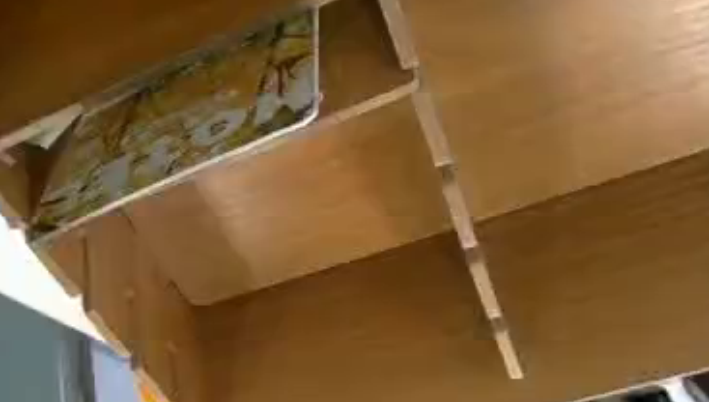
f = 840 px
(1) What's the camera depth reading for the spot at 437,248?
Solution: ~26.7 centimetres
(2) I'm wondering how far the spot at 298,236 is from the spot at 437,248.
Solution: ~4.4 centimetres
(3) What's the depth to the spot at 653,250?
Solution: ~25.0 centimetres
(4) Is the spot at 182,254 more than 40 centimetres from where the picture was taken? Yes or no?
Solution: No
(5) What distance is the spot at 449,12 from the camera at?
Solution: ~22.0 centimetres
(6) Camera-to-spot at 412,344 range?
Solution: ~25.4 centimetres
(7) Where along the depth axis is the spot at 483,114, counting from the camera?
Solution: ~24.2 centimetres
